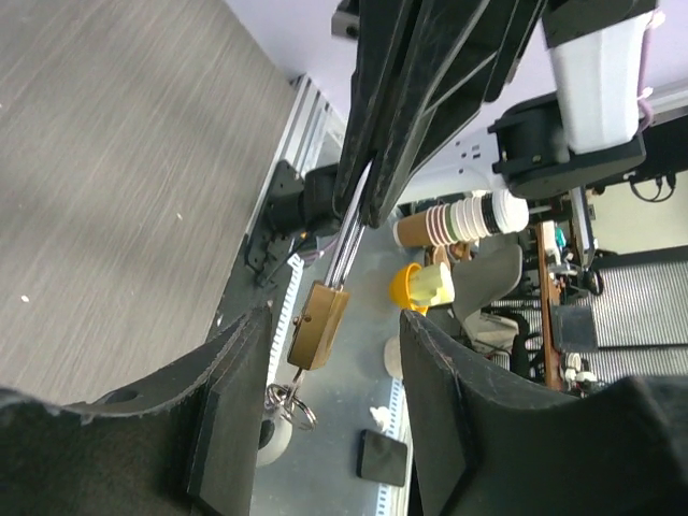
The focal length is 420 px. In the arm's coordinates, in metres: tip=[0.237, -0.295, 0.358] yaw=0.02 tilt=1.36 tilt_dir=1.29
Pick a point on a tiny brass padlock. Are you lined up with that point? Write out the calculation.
Tiny brass padlock: at (318, 324)
Where the gripper would land, going straight down: left of the image
Error right in the image ≈ -0.024 m, ignoring height (the point only appears right of the landing spot because of the viewpoint)
Error up in the image ≈ -0.010 m
Image right, in the arm's axes = (cos(yaw), sin(yaw)) = (cos(0.02), sin(0.02)) = (1.000, 0.020)
Image up, in the arm's axes = (-sin(yaw), cos(yaw)) = (-0.020, 1.000)
Move = error right × image right + error up × image up = -0.024 × (1.000, 0.020) + (-0.010) × (-0.020, 1.000) = (-0.024, -0.010) m
New position = tip + move = (0.237, -0.295) + (-0.024, -0.010) = (0.213, -0.305) m
Length of the move = √((-0.024)² + (-0.010)²) = 0.026 m
Lined up (within 0.02 m)? 0.026 ≥ 0.02, so no
